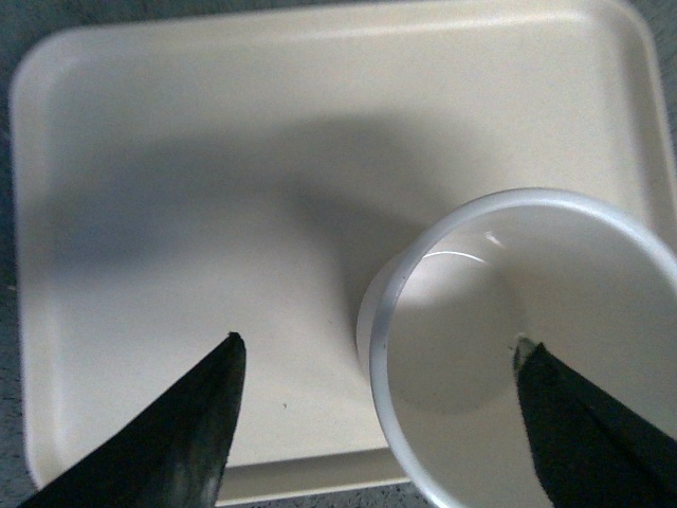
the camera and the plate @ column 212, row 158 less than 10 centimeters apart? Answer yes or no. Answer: no
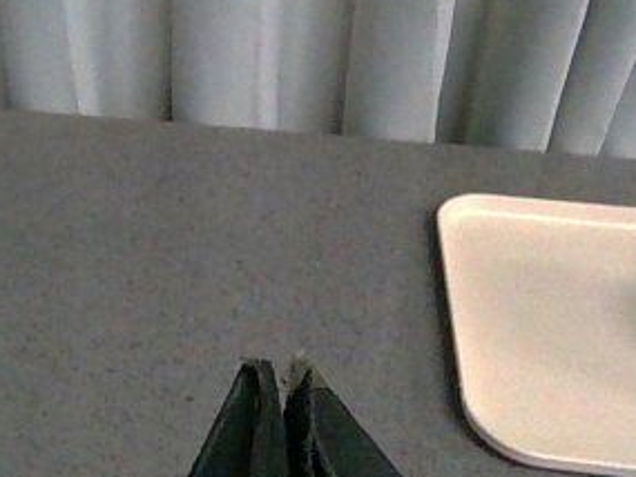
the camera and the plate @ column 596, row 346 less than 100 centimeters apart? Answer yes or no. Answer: yes
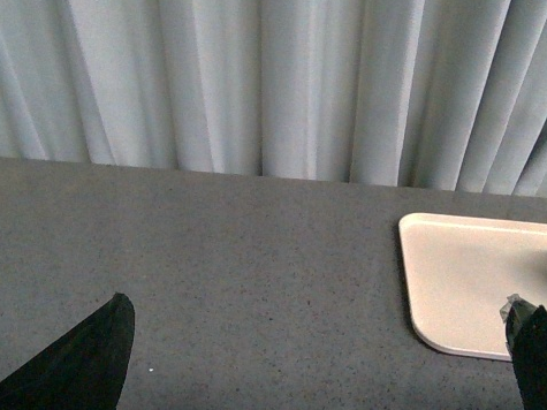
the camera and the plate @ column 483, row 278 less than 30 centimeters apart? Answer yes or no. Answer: no
